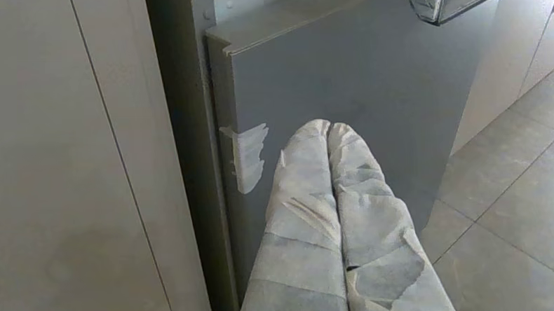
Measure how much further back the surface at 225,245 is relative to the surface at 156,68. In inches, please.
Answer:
About 7.5 inches
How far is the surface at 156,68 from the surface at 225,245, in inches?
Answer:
About 11.9 inches
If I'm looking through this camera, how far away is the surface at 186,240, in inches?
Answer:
About 27.1 inches
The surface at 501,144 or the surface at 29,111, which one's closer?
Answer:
The surface at 29,111
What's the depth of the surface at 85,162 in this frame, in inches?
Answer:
About 19.1 inches
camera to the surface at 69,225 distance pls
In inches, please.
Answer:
About 20.1 inches
